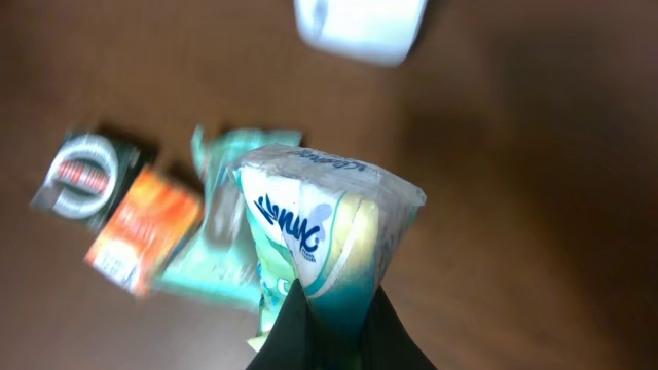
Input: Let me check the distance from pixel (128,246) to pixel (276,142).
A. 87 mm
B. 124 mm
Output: B
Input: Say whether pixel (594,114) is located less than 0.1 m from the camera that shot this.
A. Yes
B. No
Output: B
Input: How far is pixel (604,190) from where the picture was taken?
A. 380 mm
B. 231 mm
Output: B
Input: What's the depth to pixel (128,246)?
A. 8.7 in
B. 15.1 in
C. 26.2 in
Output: A
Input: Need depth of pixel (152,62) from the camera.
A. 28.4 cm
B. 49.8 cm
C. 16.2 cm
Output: A
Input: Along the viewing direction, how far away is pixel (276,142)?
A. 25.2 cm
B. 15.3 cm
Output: A
